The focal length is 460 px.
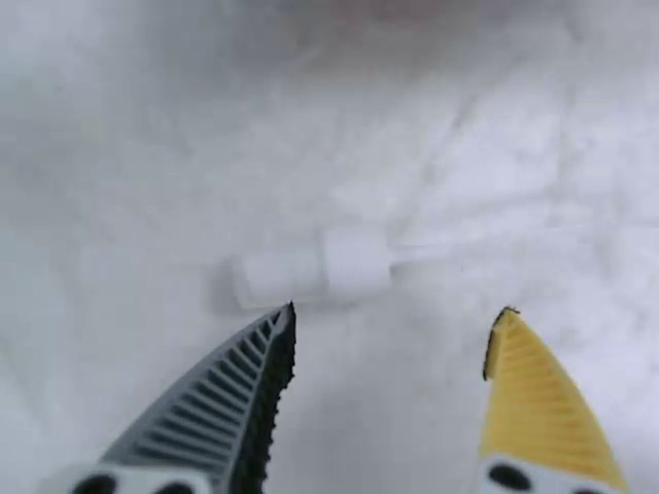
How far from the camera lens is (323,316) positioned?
144mm

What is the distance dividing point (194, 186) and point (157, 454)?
0.078 m

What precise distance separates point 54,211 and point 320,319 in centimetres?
8.2

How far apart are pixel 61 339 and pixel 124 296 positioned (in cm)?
2.2

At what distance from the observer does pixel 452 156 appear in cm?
14.3

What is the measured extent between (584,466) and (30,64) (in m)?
0.157

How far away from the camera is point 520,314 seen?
153 mm

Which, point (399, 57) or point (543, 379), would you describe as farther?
point (399, 57)

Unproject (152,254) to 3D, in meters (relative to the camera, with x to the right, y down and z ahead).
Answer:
(-0.052, 0.002, 0.136)

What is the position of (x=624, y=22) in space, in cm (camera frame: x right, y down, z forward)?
(9.2, -7.1, 14.5)

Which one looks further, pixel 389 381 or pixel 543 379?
pixel 389 381

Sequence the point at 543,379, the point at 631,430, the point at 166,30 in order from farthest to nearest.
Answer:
the point at 631,430 → the point at 166,30 → the point at 543,379

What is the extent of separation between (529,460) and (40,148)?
0.139 m

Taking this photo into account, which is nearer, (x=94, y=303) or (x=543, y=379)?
(x=543, y=379)

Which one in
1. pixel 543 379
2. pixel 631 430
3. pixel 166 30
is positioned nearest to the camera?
pixel 543 379

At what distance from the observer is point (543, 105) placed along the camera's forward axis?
14.5 centimetres

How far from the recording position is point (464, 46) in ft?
0.458

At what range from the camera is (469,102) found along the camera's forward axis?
142mm

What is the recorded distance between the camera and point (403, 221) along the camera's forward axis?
14.4 cm

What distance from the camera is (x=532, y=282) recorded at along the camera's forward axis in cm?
15.2

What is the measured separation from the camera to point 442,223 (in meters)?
0.145

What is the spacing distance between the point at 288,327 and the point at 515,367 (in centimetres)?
5.4

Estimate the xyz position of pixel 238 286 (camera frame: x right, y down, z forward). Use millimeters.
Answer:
(-28, 11, 140)
